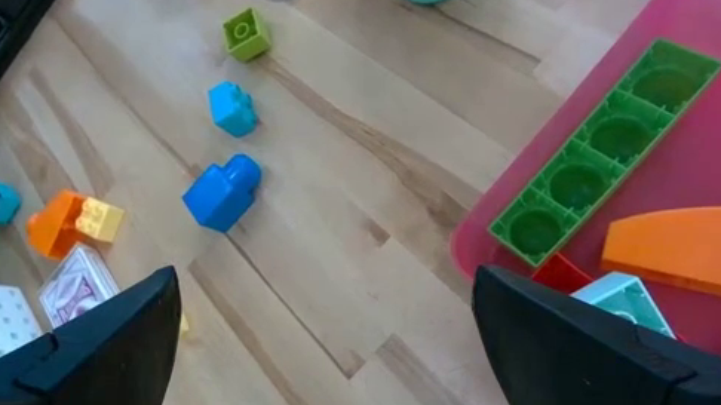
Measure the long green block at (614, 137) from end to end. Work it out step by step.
Actual size ≈ 12.6 cm
Endpoints: (514, 251), (691, 51)
Size in pixels = √((691 − 514)² + (251 − 51)²) = 267 px
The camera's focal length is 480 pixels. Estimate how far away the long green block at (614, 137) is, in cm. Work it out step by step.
Distance = focal length × actual size ÷ size in pixels = 480 × 12.6 ÷ 267 = 22.7 cm
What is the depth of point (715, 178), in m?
0.245
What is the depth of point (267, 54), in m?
0.406
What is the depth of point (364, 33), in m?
0.366
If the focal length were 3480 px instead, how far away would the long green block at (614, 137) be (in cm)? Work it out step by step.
Distance = focal length × actual size ÷ size in pixels = 3480 × 12.6 ÷ 267 = 164.2 cm
